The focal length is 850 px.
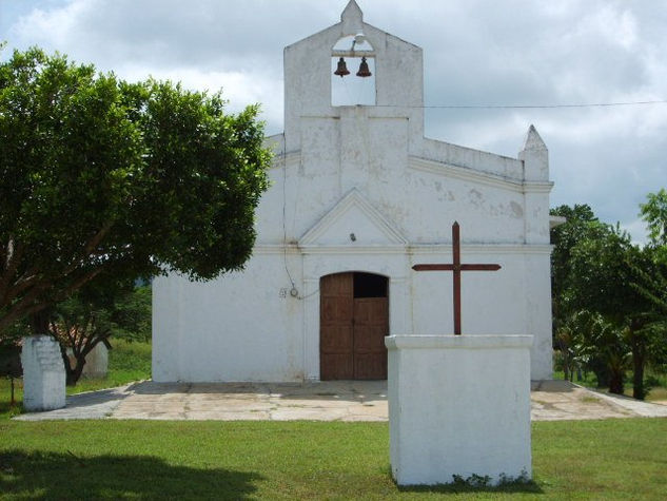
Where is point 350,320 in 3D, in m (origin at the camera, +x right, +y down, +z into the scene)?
(0.35, 1.44, 17.69)

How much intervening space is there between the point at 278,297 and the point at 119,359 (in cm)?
2073

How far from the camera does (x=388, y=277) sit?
1764 centimetres

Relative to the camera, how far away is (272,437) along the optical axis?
35.6ft

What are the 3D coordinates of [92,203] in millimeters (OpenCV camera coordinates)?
(-2199, -432, 7770)

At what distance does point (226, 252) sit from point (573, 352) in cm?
2386

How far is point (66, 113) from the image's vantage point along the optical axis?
7965 mm

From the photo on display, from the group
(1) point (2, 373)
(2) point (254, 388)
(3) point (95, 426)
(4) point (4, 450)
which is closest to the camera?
(4) point (4, 450)

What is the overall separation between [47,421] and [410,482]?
6.34m

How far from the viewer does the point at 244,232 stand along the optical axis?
366 inches

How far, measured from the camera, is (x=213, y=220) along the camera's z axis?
905cm

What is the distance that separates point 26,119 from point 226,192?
2.07 metres

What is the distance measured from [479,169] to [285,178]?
13.5ft

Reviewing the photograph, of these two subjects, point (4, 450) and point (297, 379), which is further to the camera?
point (297, 379)

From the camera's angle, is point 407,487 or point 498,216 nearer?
point 407,487

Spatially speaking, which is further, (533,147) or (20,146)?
(533,147)

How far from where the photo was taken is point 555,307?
2839 cm

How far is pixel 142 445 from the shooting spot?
1009 cm

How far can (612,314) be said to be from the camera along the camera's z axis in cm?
1833

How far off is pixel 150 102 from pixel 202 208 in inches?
47.6

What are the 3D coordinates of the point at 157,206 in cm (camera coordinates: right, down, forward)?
(-172, -43, 834)

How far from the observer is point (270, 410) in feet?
44.3

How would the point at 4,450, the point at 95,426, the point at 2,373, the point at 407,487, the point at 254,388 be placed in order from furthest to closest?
the point at 2,373
the point at 254,388
the point at 95,426
the point at 4,450
the point at 407,487
